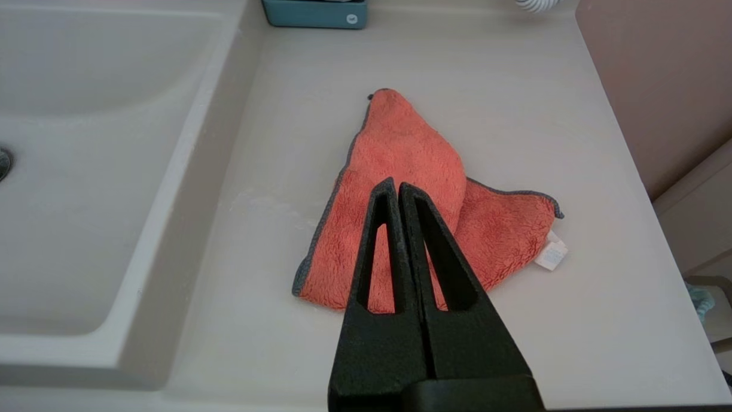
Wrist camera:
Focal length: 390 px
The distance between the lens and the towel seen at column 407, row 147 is 299 millimetres.
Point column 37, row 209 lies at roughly 393 millimetres from the camera.
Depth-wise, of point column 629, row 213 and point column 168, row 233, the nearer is point column 168, row 233.
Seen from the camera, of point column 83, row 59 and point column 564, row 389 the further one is point column 83, row 59.
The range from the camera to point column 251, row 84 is 379 millimetres.
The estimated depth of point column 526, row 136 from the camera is 348 millimetres.
